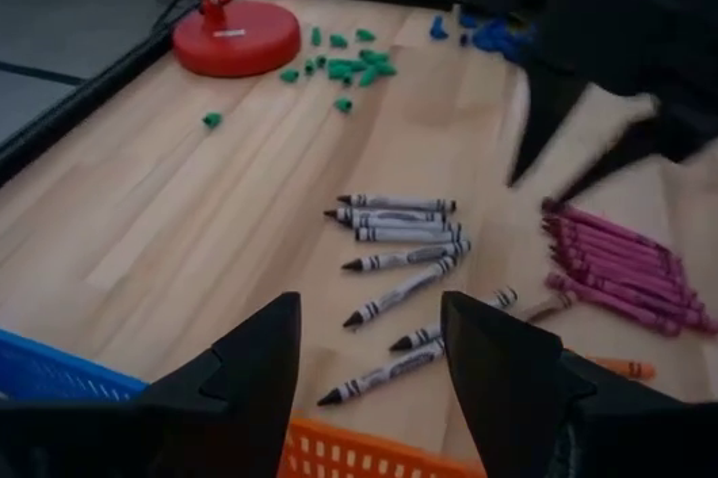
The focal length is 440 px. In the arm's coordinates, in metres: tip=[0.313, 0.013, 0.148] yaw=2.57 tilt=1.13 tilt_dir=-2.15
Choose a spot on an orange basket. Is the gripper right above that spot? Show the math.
Orange basket: at (328, 451)
Spot straight below the gripper: (361, 452)
Error right in the image ≈ -0.014 m
Error up in the image ≈ 0.005 m
Image right, in the arm's axes = (cos(yaw), sin(yaw)) = (cos(2.57), sin(2.57)) = (-0.841, 0.541)
Image up, in the arm's axes = (-sin(yaw), cos(yaw)) = (-0.541, -0.841)
Move = error right * image right + error up * image up = -0.014 * (-0.841, 0.541) + 0.005 * (-0.541, -0.841) = (0.009, -0.012) m
New position = tip + move = (0.313, 0.013) + (0.009, -0.012) = (0.322, 0.001) m
Length of the move = sqrt(0.009^2 + (-0.012)^2) = 0.015 m
Lined up (within 0.02 m)? 0.015 < 0.02, so yes
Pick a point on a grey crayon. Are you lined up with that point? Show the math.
Grey crayon: at (388, 301)
Spot straight below the gripper: (361, 452)
Error right in the image ≈ 0.024 m
Error up in the image ≈ 0.109 m
Image right, in the arm's axes = (cos(yaw), sin(yaw)) = (cos(2.57), sin(2.57)) = (-0.841, 0.541)
Image up, in the arm's axes = (-sin(yaw), cos(yaw)) = (-0.541, -0.841)
Move = error right * image right + error up * image up = 0.024 * (-0.841, 0.541) + 0.109 * (-0.541, -0.841) = (-0.079, -0.079) m
New position = tip + move = (0.313, 0.013) + (-0.079, -0.079) = (0.234, -0.066) m
Length of the move = sqrt((-0.079)^2 + (-0.079)^2) = 0.112 m
Lined up (within 0.02 m)? 0.112 >= 0.02, so no
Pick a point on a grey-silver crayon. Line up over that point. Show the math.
Grey-silver crayon: at (382, 234)
Spot straight below the gripper: (361, 452)
Error right in the image ≈ 0.024 m
Error up in the image ≈ 0.165 m
Image right, in the arm's axes = (cos(yaw), sin(yaw)) = (cos(2.57), sin(2.57)) = (-0.841, 0.541)
Image up, in the arm's axes = (-sin(yaw), cos(yaw)) = (-0.541, -0.841)
Move = error right * image right + error up * image up = 0.024 * (-0.841, 0.541) + 0.165 * (-0.541, -0.841) = (-0.109, -0.126) m
New position = tip + move = (0.313, 0.013) + (-0.109, -0.126) = (0.204, -0.113) m
Length of the move = sqrt((-0.109)^2 + (-0.126)^2) = 0.167 m
Lined up before moving (within 0.02 m)? 0.167 >= 0.02, so no
